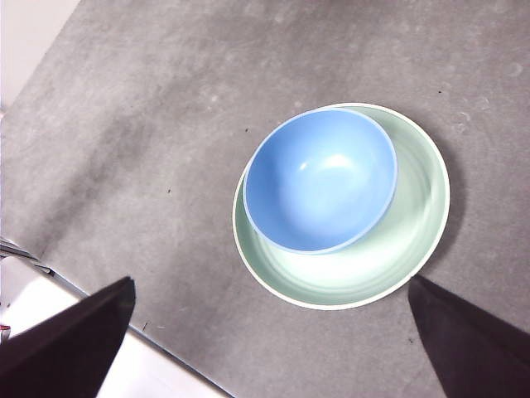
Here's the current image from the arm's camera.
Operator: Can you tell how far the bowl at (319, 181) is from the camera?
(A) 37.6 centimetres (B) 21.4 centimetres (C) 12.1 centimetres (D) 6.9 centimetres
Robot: A
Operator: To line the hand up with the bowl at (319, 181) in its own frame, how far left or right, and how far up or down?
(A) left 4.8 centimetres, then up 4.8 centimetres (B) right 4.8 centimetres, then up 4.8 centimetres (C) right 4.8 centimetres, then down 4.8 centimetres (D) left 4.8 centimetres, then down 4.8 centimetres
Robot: C
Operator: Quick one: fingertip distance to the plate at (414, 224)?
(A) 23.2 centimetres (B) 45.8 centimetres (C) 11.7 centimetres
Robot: A
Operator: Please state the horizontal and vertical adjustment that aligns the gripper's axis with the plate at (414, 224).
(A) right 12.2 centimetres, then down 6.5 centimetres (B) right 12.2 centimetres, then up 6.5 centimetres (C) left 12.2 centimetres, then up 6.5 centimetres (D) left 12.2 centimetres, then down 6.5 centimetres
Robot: A
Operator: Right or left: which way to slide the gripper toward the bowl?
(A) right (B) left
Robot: A
